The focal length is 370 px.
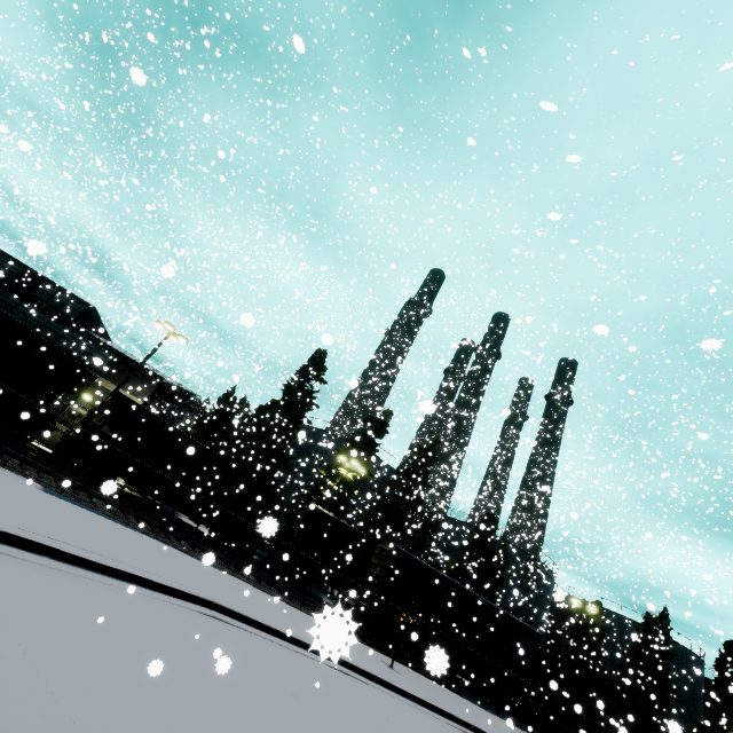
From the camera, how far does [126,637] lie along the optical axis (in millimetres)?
6332

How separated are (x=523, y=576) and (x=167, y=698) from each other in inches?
1777

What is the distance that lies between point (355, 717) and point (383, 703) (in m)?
3.27

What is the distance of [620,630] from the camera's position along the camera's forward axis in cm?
4431

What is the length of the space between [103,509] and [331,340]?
14614 millimetres

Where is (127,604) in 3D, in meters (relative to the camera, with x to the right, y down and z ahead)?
(-5.01, 4.98, 7.69)

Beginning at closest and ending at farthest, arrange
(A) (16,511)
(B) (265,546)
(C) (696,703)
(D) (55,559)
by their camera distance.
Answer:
(D) (55,559)
(A) (16,511)
(B) (265,546)
(C) (696,703)

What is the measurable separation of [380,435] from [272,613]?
69.7 feet

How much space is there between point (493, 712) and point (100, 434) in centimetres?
2640

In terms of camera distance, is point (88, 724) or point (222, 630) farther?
point (222, 630)

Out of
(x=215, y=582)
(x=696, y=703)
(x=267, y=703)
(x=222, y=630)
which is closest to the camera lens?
(x=267, y=703)

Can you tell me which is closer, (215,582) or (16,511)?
(16,511)

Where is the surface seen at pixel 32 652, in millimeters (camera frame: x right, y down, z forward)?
(-4199, 3594, 4609)

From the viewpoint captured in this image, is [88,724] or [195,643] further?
[195,643]

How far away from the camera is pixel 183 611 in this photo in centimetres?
923

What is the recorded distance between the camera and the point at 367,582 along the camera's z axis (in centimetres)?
2269

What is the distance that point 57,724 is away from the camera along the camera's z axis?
3.77m

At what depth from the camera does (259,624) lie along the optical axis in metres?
11.2

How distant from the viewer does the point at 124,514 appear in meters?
15.5

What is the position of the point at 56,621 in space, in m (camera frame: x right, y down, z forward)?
(-4.72, 3.88, 5.58)

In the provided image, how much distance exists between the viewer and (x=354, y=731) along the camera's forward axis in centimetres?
802

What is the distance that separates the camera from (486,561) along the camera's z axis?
37.3 metres

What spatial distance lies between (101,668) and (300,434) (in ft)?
13.6
